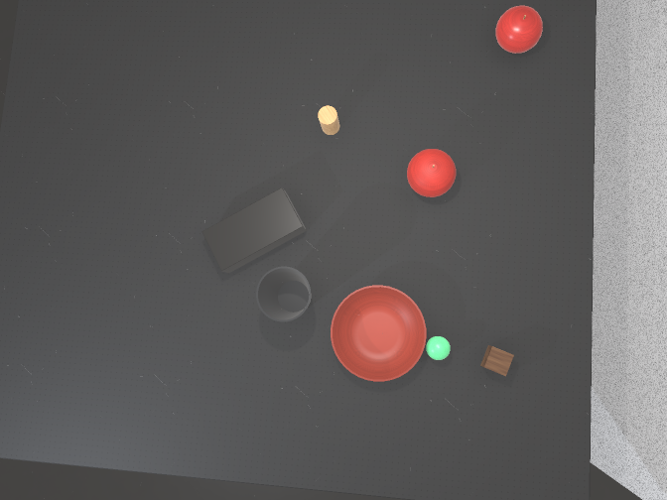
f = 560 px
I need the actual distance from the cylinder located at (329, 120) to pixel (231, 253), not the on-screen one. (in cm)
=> 28.5 centimeters
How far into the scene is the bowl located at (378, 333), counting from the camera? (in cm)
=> 96.5 centimeters
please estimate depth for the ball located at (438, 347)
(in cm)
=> 91.8 centimeters
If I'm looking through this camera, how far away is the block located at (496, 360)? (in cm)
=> 90.9 centimeters
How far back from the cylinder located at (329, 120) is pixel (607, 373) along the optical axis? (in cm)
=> 29.4 centimeters
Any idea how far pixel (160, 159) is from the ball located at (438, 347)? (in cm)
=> 61.3 centimeters
